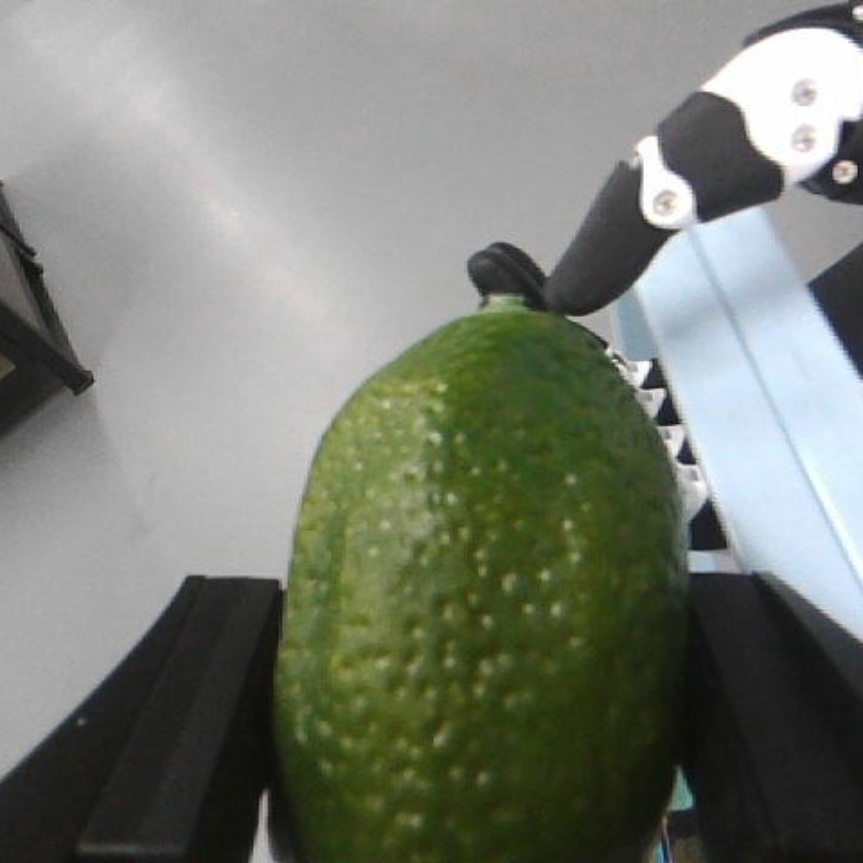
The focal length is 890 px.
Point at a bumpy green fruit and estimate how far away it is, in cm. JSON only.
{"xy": [480, 673], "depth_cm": 9.0}
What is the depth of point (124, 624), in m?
1.429
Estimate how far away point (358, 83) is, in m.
2.319
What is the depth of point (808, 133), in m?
0.218
